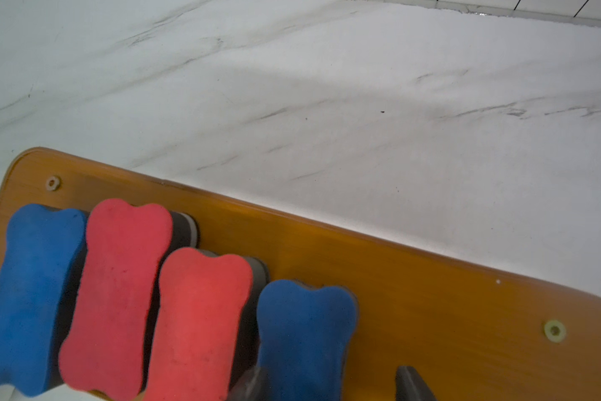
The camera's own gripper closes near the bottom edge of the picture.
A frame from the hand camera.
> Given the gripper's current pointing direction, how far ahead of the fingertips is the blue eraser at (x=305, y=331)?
About 0.010 m.
